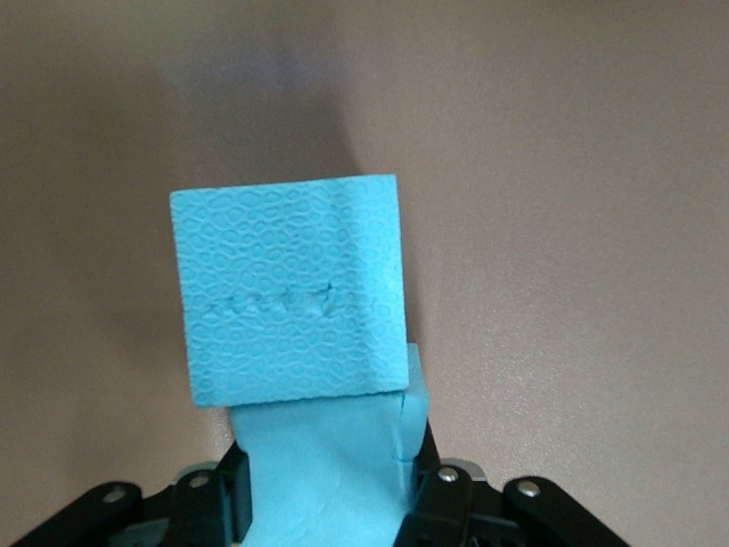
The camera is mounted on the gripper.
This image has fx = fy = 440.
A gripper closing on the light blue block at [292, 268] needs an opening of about 6cm.
